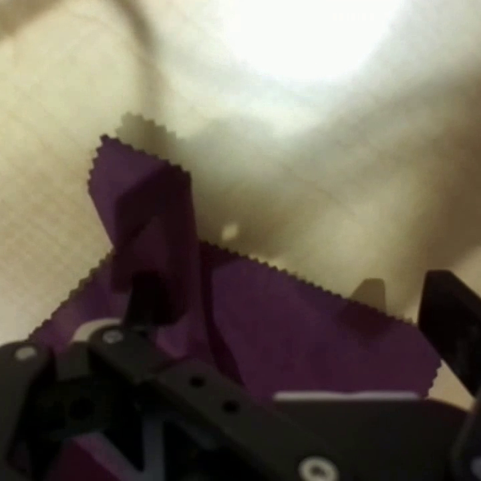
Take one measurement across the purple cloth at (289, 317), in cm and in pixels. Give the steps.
Real size ≈ 13.1 cm
Opposite edges: (111, 254), (436, 369)
Size in the image = √((436 − 111)² + (369 − 254)²) = 345 px
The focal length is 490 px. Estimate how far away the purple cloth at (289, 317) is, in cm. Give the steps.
Depth = focal length × real size / size in the image = 490 × 13.1 / 345 = 18.6 cm
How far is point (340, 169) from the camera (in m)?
0.172
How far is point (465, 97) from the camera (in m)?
0.174
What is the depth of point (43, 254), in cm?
16.3
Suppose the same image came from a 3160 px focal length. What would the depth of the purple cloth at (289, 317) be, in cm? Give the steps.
Depth = focal length × real size / size in the image = 3160 × 13.1 / 345 = 120.0 cm
